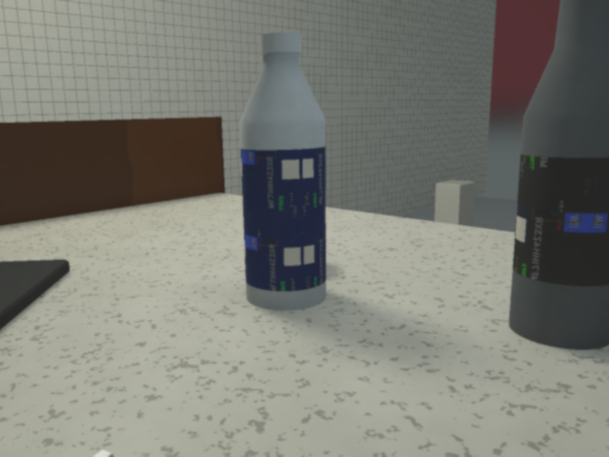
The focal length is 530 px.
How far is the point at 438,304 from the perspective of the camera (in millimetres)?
406

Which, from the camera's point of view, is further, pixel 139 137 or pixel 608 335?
pixel 139 137

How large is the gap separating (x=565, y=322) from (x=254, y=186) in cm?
21.9

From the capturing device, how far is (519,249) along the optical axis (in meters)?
0.343

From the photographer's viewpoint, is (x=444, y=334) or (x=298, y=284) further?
(x=298, y=284)

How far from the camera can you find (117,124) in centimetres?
83.6

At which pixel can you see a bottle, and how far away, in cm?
(284,183), 37.4 cm

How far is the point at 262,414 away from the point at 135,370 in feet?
0.295

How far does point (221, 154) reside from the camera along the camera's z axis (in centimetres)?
100.2

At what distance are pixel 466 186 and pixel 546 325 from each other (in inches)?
71.70

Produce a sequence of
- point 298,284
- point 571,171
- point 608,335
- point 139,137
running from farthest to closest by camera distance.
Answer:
point 139,137
point 298,284
point 608,335
point 571,171

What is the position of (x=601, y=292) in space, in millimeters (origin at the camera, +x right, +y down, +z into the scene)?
(174, 38, 322)

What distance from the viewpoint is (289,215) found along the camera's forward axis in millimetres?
379

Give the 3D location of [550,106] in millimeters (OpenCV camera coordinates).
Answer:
(141, -70, 313)

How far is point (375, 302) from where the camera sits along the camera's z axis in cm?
41.1

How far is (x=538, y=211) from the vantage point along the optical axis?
325 mm

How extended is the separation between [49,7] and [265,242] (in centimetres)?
228.5

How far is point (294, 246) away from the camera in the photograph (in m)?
0.385
